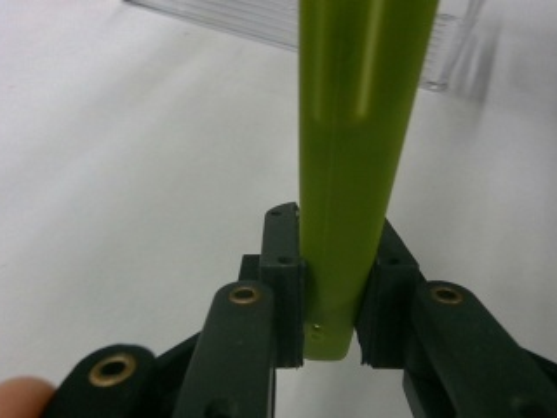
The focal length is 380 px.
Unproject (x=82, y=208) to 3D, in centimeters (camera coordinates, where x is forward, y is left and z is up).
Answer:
(18.5, 9.4, 0.0)

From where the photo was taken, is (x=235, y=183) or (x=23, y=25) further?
(x=23, y=25)

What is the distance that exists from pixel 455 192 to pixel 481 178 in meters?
0.02

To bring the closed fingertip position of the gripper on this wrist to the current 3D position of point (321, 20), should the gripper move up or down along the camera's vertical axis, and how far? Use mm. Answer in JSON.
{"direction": "up", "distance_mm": 32}

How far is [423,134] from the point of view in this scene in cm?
22.0

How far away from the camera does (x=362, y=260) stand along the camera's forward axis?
0.08 meters

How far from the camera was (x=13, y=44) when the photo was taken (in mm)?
260

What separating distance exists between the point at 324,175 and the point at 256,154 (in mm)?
147

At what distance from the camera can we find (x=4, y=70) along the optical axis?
244 millimetres

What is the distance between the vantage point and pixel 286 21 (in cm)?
28.4

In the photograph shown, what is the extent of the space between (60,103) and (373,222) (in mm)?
225

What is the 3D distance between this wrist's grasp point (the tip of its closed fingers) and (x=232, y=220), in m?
0.08

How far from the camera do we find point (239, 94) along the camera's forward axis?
0.779ft

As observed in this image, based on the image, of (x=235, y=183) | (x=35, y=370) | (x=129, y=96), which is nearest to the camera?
(x=35, y=370)

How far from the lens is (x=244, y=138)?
21.6 cm

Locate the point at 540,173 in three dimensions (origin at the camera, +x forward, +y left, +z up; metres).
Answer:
(0.203, -0.145, 0.020)

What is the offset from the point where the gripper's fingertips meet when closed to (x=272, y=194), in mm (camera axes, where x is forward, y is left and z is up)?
(80, 16, 15)

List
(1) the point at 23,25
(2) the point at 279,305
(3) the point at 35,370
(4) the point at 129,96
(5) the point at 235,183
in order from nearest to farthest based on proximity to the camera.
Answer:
(2) the point at 279,305 → (3) the point at 35,370 → (5) the point at 235,183 → (4) the point at 129,96 → (1) the point at 23,25

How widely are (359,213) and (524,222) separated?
0.16m

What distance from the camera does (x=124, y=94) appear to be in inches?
9.20

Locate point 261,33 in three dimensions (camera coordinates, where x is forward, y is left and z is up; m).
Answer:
(0.273, 0.012, 0.126)

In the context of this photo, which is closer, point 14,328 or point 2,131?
point 14,328

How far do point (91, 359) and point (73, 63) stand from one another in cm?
24.7

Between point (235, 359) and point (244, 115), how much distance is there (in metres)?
0.19

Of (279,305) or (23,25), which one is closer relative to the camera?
(279,305)

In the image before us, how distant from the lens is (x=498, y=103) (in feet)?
0.77

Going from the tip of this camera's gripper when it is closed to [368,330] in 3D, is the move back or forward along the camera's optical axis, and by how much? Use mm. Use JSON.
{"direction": "back", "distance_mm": 31}
